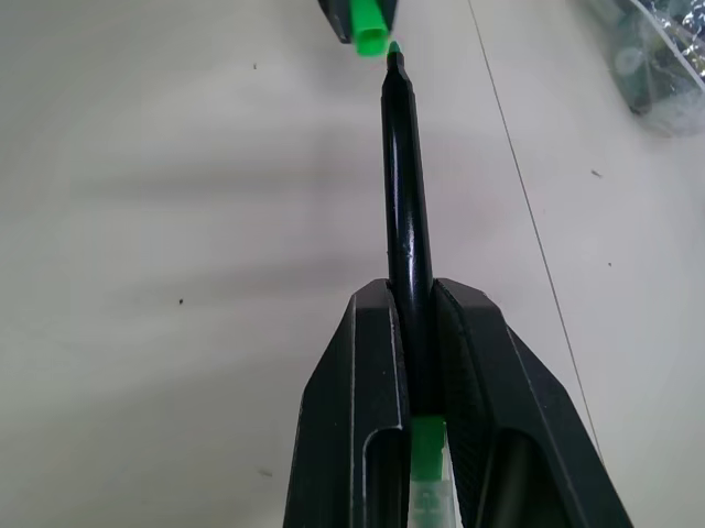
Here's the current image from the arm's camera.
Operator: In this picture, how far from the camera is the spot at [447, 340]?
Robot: 7.8 cm.
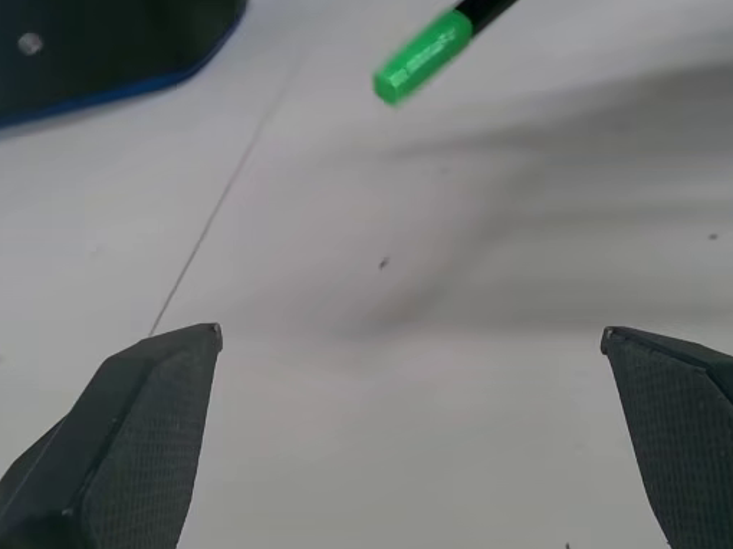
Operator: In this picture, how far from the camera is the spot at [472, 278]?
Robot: 21.0 cm.
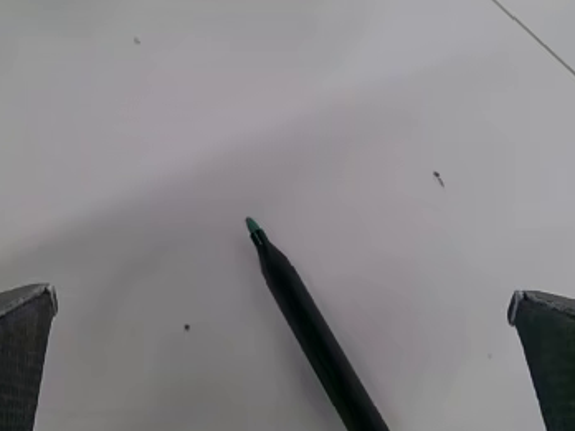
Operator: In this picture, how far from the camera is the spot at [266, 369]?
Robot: 21.0 cm.
